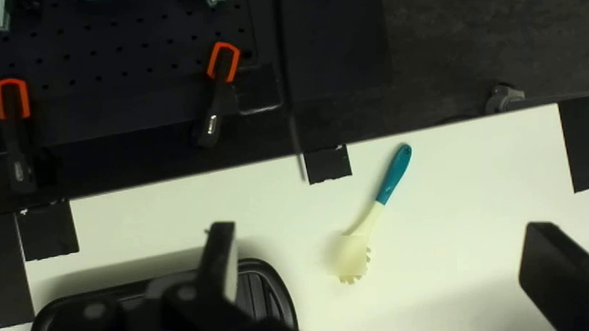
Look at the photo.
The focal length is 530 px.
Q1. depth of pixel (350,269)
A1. 58.1 cm

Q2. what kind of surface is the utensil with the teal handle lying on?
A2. a flat white surface

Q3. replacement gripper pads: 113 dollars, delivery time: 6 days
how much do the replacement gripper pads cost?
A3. the replacement gripper pads cost 113 dollars.

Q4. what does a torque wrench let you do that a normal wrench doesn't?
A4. it lets you tighten a bolt to a specific torque so it isn't too loose or too tight.

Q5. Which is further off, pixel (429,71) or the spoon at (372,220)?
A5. pixel (429,71)

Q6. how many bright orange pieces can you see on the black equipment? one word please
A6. two

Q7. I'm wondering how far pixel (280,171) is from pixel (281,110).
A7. 7.6 cm

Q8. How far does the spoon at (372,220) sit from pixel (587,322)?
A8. 45.7 cm

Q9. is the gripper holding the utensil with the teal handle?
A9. no, the utensil is lying free between the open fingers.

